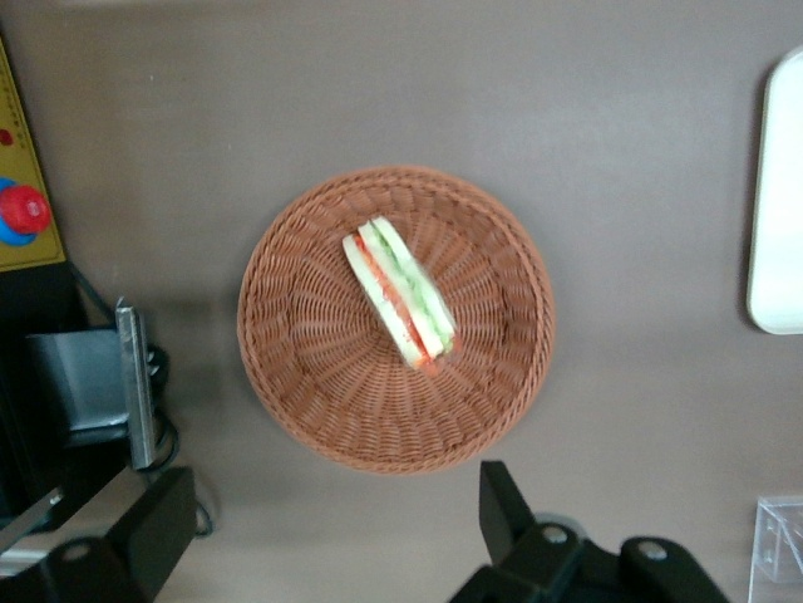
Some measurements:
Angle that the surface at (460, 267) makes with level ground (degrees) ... 8
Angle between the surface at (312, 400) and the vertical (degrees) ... 35
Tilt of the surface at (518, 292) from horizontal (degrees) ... 64
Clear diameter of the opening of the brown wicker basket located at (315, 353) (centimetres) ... 27
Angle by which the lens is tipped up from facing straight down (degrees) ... 11
